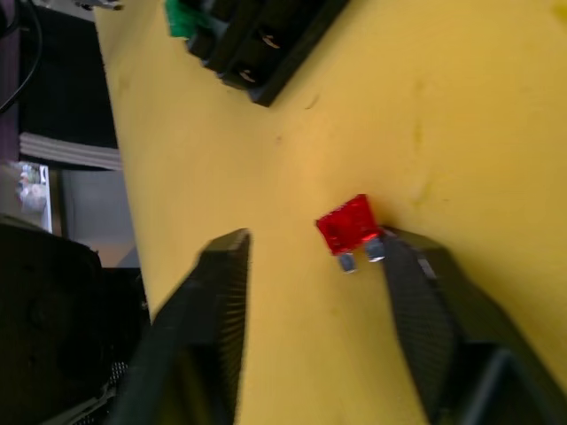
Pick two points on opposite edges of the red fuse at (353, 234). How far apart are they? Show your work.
Real size ~ 1.5 cm
Edges: (328, 247), (376, 224)
Size in the image = sqrt((376 - 328)**2 + (247 - 224)**2) = 53 px
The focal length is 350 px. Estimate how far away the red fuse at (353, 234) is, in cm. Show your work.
Depth = focal length * real size / size in the image = 350 * 1.5 / 53 = 9.9 cm
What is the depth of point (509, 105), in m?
0.076
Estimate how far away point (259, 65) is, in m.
0.125
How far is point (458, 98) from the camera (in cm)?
8.4
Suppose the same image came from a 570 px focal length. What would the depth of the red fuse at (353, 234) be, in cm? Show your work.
Depth = focal length * real size / size in the image = 570 * 1.5 / 53 = 16.1 cm
